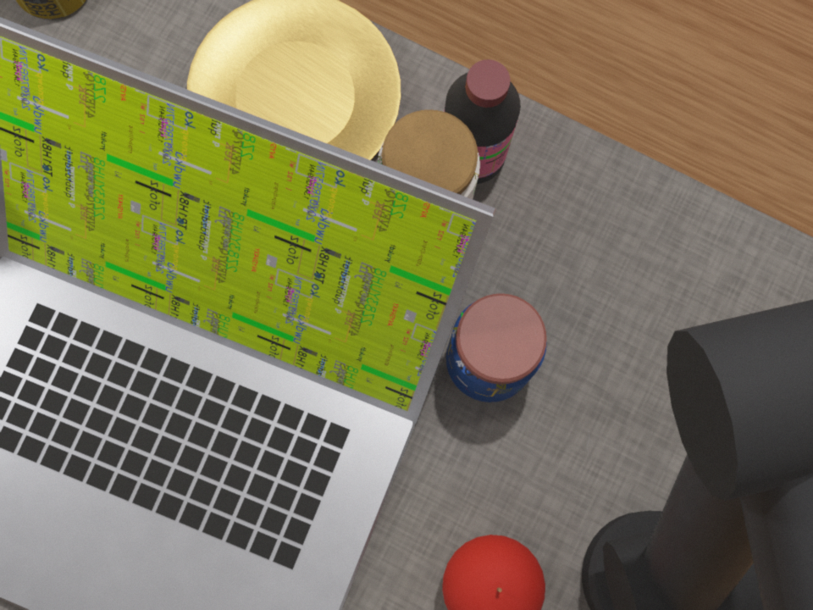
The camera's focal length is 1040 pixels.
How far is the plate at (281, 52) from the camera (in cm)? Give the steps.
True size ≈ 16.4 cm
Endpoints: (214, 26), (399, 98)
Size in pixels = √((399 − 214)² + (98 − 26)²) = 199 px
Depth = focal length × true size / size in pixels = 1040 × 16.4 / 199 = 85.7 cm
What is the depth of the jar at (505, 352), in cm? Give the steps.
True size ≈ 6.5 cm
Endpoints: (454, 327), (538, 369)
Size in pixels = √((538 − 454)² + (369 − 327)²) = 94 px
Depth = focal length × true size / size in pixels = 1040 × 6.5 / 94 = 71.9 cm
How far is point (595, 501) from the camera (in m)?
0.791
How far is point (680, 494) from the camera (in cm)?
54.3
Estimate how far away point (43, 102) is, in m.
0.691
